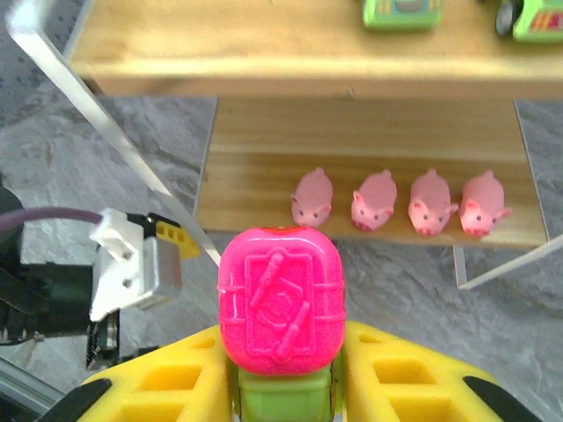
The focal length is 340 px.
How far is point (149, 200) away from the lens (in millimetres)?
494

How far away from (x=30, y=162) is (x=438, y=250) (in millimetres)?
619

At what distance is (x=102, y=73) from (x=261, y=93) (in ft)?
0.21

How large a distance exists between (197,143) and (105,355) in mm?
344

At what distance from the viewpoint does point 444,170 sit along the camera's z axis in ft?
0.99

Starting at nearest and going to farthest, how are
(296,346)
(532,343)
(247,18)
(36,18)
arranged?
(296,346), (36,18), (247,18), (532,343)

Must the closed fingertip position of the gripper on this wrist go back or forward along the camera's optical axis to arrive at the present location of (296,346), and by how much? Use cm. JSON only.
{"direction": "back", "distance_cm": 2.9}

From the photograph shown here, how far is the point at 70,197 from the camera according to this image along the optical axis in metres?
0.51

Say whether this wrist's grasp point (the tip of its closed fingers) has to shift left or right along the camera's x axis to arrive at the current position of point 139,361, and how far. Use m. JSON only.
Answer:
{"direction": "left", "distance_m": 0.031}

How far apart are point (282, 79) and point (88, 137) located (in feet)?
1.73

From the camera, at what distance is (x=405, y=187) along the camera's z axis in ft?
0.98

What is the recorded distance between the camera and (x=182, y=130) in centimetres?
54.1

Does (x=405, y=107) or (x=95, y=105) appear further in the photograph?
(x=405, y=107)

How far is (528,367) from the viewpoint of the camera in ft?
1.23

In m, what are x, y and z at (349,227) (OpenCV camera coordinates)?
(0.056, 0.013, 0.286)

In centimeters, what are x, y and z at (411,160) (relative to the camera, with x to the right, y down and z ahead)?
(11.6, -4.6, 30.9)

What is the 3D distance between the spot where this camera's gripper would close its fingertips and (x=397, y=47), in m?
0.11

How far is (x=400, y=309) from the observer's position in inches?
16.17

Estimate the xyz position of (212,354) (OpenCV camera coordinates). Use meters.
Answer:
(-0.015, 0.031, 0.073)

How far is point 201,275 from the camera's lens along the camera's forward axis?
1.456 feet

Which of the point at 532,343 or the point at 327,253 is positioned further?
the point at 532,343

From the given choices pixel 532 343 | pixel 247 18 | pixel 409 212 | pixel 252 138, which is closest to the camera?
pixel 247 18

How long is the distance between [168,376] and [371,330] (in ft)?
0.16

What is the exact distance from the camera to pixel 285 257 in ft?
0.21

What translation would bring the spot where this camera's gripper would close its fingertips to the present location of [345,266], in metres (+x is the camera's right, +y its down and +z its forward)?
(0.078, 0.035, 0.343)

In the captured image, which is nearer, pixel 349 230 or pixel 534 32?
pixel 534 32
